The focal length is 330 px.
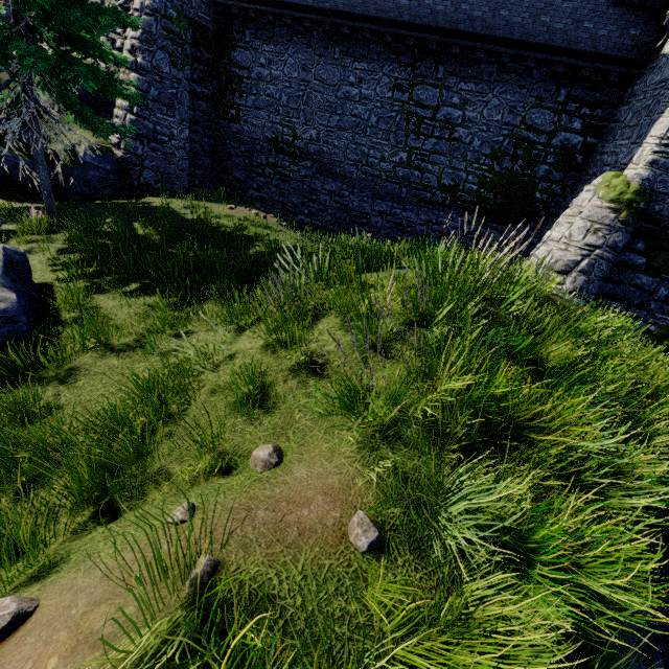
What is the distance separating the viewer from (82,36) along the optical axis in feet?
31.8

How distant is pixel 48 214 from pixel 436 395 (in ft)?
45.2

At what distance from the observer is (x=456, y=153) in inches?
612

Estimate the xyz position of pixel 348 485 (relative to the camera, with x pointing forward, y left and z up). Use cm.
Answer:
(316, -13, -143)

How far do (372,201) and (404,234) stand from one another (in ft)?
7.87

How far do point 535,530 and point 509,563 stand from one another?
1.67 feet

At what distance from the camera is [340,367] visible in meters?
4.31

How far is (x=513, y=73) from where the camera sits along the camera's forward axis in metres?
13.7

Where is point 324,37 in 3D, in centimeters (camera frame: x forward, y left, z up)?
(1558, 46, 1385)

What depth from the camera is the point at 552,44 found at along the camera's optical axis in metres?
12.6

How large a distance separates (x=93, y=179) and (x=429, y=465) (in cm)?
1806

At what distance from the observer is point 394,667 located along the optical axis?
6.33ft

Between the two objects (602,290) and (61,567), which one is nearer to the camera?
(61,567)

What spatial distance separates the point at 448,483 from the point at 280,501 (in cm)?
157

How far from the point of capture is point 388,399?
382 centimetres

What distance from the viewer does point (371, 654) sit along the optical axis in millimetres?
2104

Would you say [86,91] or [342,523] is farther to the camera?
[86,91]

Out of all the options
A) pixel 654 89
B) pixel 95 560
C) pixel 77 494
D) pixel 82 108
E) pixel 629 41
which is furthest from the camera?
pixel 629 41

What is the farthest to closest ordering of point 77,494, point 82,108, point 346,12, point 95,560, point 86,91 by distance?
1. point 86,91
2. point 346,12
3. point 82,108
4. point 77,494
5. point 95,560

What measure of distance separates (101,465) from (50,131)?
38.9 ft

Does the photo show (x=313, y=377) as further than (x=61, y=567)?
Yes

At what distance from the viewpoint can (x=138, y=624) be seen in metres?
2.08

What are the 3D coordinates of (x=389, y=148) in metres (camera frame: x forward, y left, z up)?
(16.52, -2.71, 9.16)
